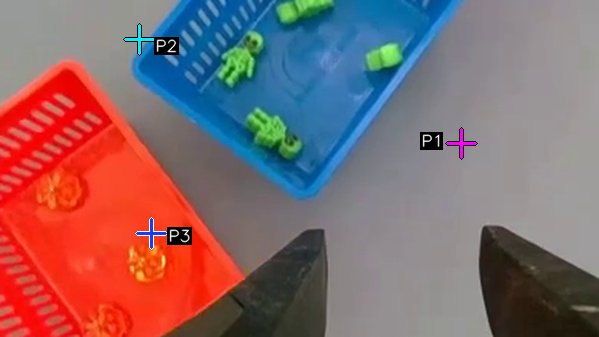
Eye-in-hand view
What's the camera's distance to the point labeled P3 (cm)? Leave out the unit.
29.9
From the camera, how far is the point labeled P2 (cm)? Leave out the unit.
32.0
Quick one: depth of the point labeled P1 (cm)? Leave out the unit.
29.1
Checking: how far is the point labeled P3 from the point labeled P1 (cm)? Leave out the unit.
18.8
